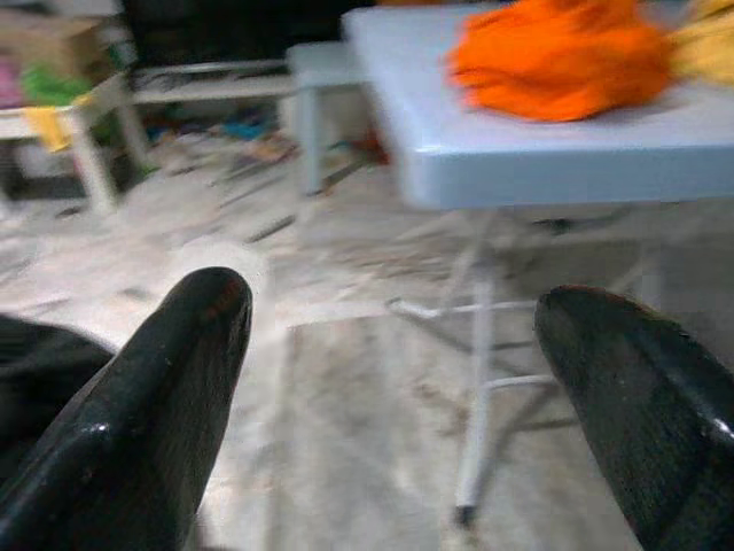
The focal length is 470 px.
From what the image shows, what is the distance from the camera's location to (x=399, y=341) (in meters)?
1.206

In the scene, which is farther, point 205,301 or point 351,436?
point 351,436

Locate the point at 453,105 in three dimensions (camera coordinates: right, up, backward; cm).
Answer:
(7.0, 14.3, -38.7)

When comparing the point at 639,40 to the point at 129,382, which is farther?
the point at 639,40

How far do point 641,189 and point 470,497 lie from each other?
0.687 m

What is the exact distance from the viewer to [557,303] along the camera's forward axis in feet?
0.318

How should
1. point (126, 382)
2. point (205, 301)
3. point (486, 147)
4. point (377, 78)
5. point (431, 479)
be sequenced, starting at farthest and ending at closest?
point (431, 479)
point (377, 78)
point (486, 147)
point (205, 301)
point (126, 382)

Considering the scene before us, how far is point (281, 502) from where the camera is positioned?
88.2cm

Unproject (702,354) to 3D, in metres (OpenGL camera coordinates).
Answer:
(0.047, -0.011, -0.066)

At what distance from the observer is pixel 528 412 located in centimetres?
102.8

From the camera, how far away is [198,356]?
0.234 feet

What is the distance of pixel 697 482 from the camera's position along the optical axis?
6.2 centimetres

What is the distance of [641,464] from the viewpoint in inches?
2.78

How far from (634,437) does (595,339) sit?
0.055ft

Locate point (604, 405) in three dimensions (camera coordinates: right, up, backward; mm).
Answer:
(40, -22, -79)

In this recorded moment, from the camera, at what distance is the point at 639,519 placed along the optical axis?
0.235 feet

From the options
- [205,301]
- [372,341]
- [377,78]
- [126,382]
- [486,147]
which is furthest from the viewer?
[372,341]

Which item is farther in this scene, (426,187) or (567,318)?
(426,187)

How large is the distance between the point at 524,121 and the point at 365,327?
0.936 m

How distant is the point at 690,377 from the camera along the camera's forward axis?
0.205 feet

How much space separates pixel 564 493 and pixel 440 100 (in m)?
0.808

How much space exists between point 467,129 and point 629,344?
298 millimetres
